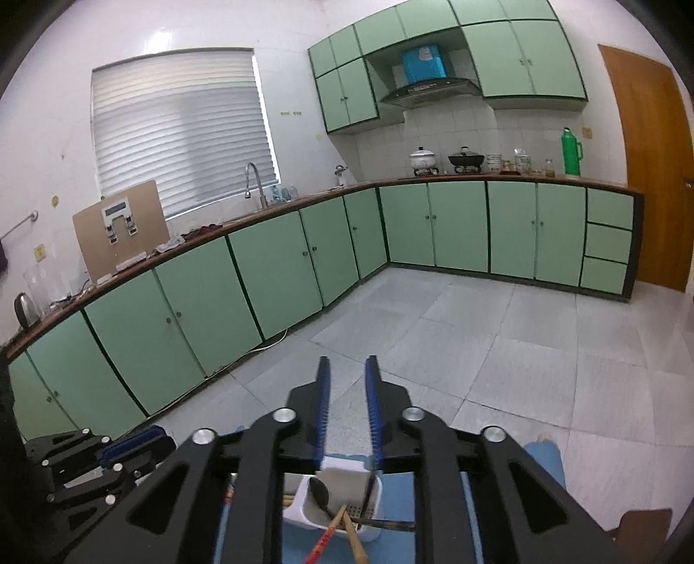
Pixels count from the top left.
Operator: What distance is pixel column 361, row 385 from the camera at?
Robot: around 1.20 m
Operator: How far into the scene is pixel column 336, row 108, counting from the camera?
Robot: around 2.11 m
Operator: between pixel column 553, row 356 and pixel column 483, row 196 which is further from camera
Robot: pixel column 483, row 196
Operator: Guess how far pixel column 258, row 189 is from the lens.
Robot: around 1.92 m
